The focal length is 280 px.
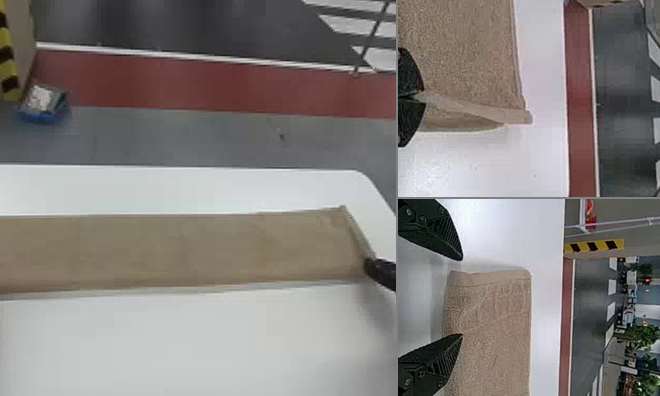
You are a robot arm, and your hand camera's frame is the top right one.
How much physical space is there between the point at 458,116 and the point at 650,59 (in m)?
6.88

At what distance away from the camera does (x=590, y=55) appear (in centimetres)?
316.5

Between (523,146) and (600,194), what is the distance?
310.8 cm

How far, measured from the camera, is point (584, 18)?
3.09 metres

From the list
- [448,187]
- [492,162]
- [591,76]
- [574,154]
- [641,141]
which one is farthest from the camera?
[641,141]

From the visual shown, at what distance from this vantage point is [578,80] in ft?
9.31

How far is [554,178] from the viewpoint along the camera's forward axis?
0.42 metres

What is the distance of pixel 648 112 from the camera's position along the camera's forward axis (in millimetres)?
5950

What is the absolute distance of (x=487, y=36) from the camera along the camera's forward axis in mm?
305

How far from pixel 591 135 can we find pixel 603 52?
1111mm

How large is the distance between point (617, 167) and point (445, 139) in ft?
12.62

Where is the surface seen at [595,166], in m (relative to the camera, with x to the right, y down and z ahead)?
(0.716, 0.734, 3.098)

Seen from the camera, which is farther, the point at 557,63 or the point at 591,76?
the point at 591,76

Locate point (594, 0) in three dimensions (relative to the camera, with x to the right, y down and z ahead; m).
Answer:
(0.629, -0.950, 2.751)

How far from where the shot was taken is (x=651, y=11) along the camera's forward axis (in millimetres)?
6450

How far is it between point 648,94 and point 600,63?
3.16 meters

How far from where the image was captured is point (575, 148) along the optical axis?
2716 millimetres

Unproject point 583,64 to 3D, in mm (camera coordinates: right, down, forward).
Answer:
(567, -355, 2971)

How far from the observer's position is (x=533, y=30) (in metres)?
0.40

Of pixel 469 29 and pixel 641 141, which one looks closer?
pixel 469 29

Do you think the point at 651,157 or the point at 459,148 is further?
the point at 651,157

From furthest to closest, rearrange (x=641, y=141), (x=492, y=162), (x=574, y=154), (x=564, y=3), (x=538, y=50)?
(x=641, y=141) → (x=574, y=154) → (x=564, y=3) → (x=538, y=50) → (x=492, y=162)

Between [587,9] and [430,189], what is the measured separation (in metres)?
3.19
